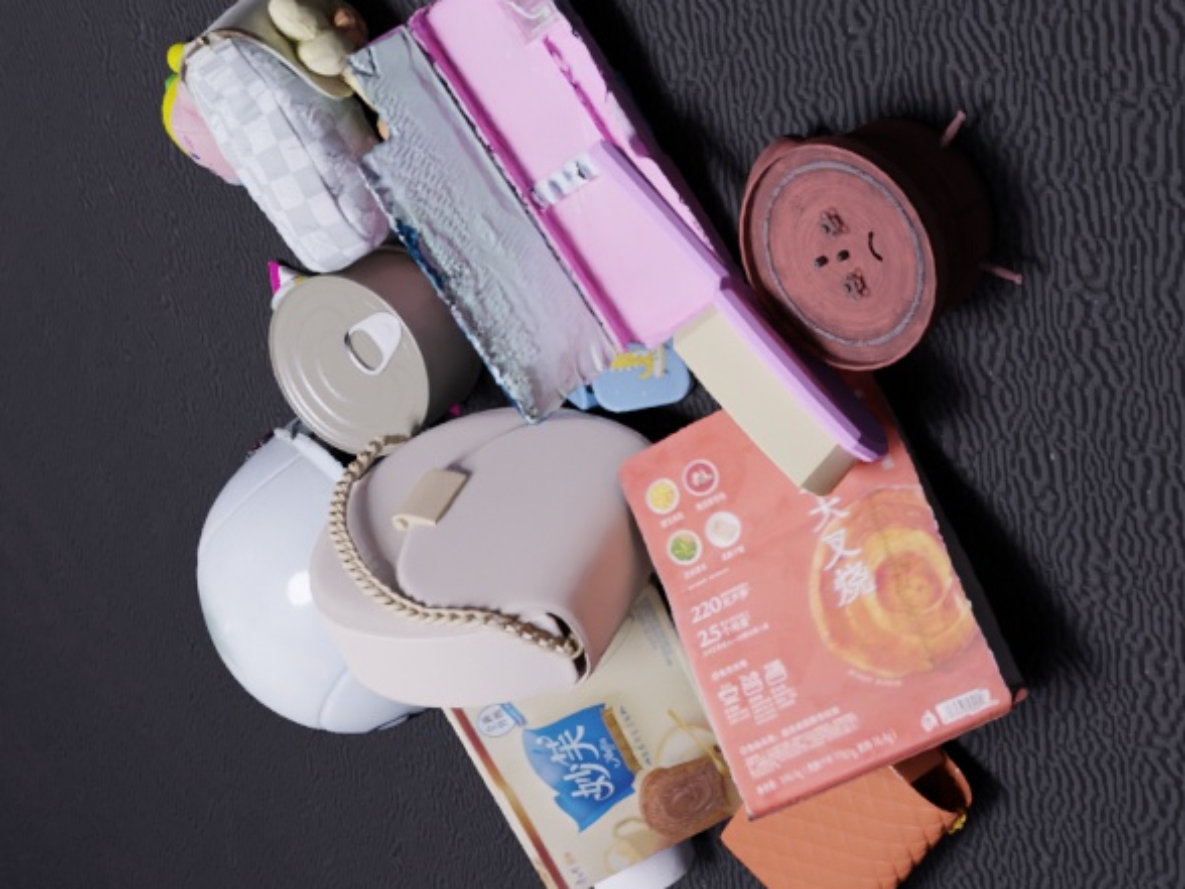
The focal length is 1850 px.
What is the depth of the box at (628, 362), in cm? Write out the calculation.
Edge pixels: (579, 160), (596, 410)
Real size ≈ 15.1 cm
Size in the image = √((596 − 579)² + (410 − 160)²) = 251 px
Distance = focal length × real size / size in the image = 1850 × 15.1 / 251 = 111.3 cm
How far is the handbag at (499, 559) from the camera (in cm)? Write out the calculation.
Edge pixels: (307, 568), (650, 568)
Real size ≈ 21.0 cm
Size in the image = 650 − 307 = 343 px
Distance = focal length × real size / size in the image = 1850 × 21.0 / 343 = 113.3 cm
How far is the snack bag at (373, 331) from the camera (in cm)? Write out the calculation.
Edge pixels: (267, 351), (476, 352)
Real size ≈ 15.1 cm
Size in the image = √((476 − 267)² + (352 − 351)²) = 209 px
Distance = focal length × real size / size in the image = 1850 × 15.1 / 209 = 133.7 cm
